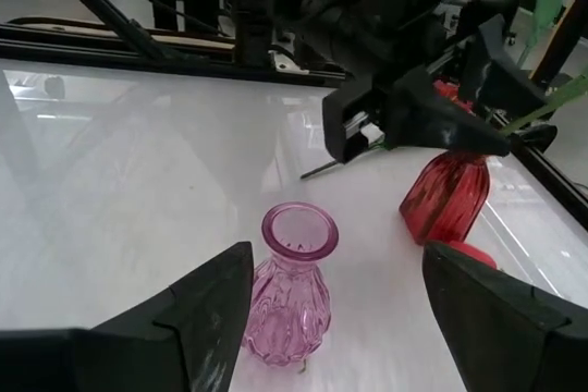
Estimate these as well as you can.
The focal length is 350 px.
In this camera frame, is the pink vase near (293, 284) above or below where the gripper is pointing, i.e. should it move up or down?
Down
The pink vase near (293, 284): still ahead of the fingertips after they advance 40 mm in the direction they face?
Yes
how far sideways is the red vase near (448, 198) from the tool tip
Right: 114 mm
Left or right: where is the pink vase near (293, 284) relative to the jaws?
Left
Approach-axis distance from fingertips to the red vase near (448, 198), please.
191 mm
